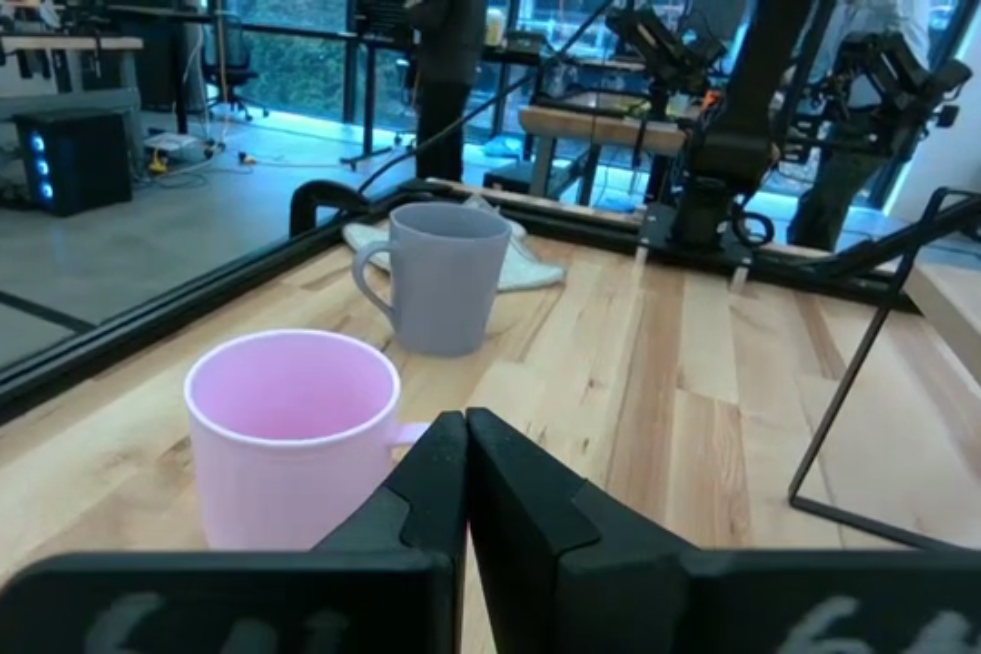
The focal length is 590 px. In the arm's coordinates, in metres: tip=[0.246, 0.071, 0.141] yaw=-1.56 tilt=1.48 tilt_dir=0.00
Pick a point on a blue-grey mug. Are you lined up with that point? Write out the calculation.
Blue-grey mug: pixel (438, 273)
Spot straight below the gripper: below the picture
Offset right in the picture ≈ 0.017 m
Offset up in the picture ≈ 0.296 m
Picture right, in the arm's axes = (cos(yaw), sin(yaw)) = (cos(-1.56), sin(-1.56)) = (0.011, -1.000)
Picture up, in the arm's axes = (-sin(yaw), cos(yaw)) = (1.000, 0.011)
Move = offset right · picture right + offset up · picture up = 0.017 · (0.011, -1.000) + 0.296 · (1.000, 0.011) = (0.296, -0.014) m
New position = tip + move = (0.246, 0.071) + (0.296, -0.014) = (0.542, 0.057) m
Length of the move = √(0.296² + (-0.014)²) = 0.296 m
Lined up (within 0.02 m)? 0.296 ≥ 0.02, so no
